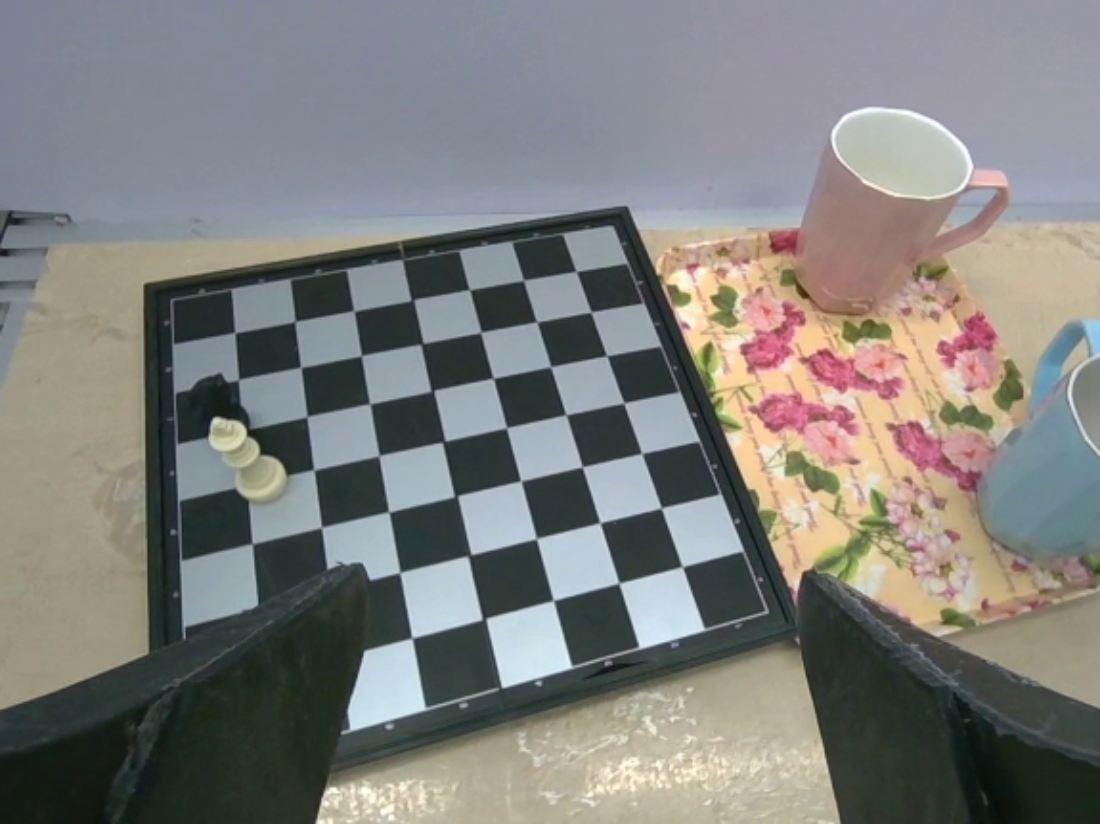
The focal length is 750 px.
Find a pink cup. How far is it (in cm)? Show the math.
Position in the image: (880, 151)
Edge pixels: (835, 127), (923, 261)
Span in the image = √((923 - 835)² + (261 - 127)²) = 160 px
True span ≈ 9.8 cm
Depth = focal length × true span / span in the image = 750 × 9.8 / 160 = 45.9 cm
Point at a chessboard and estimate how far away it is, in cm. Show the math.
Position in the image: (481, 406)
Edge pixels: (149, 541), (726, 442)
Span in the image = √((726 - 149)² + (541 - 442)²) = 585 px
True span ≈ 31.5 cm
Depth = focal length × true span / span in the image = 750 × 31.5 / 585 = 40.4 cm
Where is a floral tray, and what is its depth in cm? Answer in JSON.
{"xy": [863, 425], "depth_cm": 47.0}
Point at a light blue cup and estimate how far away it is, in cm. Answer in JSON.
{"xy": [1062, 492], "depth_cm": 37.4}
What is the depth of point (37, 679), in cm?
36.5
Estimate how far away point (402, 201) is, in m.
0.55
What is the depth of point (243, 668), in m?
0.10
